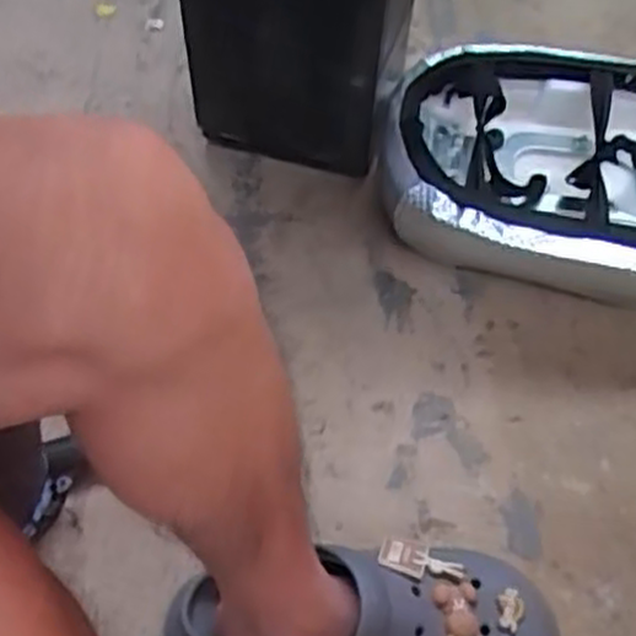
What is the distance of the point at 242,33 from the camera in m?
0.725

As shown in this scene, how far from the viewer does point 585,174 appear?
79.1 cm

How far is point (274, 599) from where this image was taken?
0.559 metres

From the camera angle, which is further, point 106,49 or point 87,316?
point 106,49

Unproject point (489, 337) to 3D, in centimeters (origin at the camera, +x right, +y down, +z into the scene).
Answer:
(15.4, 1.6, 80.7)

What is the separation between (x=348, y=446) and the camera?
0.759m

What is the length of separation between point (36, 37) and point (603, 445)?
72.6cm

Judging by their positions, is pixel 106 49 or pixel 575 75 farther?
pixel 106 49

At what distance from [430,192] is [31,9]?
1.829 feet

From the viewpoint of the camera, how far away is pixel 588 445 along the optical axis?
2.485ft

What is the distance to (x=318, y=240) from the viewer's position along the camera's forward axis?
844 mm

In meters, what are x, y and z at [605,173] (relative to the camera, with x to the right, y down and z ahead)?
(0.263, -0.132, 0.814)

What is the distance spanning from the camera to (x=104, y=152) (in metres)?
0.323

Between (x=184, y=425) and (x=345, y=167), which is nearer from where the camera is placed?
(x=184, y=425)

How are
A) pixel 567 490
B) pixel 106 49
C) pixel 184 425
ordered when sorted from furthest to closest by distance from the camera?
pixel 106 49, pixel 567 490, pixel 184 425

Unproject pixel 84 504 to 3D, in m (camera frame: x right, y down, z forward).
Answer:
(-0.187, 0.148, 0.730)

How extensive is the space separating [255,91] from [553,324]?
33.9 cm

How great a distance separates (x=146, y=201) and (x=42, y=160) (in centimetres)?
3.9

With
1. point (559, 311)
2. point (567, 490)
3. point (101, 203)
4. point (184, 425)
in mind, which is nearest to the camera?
point (101, 203)

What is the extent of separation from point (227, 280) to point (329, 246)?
48.5 centimetres

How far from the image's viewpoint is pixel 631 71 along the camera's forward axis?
0.852m

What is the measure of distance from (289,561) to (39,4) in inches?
29.71

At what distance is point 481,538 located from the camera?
2.337ft
